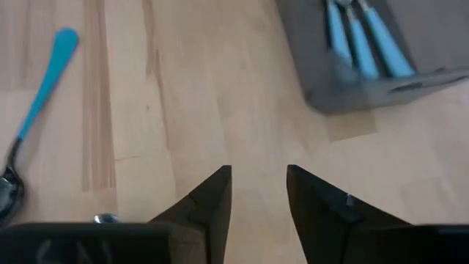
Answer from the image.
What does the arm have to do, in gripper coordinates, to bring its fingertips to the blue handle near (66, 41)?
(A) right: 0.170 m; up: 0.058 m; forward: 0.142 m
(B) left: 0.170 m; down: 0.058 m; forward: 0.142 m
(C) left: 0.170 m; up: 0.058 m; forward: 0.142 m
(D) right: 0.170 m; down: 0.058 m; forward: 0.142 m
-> C
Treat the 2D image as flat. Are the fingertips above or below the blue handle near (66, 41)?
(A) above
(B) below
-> B
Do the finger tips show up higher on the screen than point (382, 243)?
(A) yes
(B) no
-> A
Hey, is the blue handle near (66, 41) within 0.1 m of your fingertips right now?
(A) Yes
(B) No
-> B
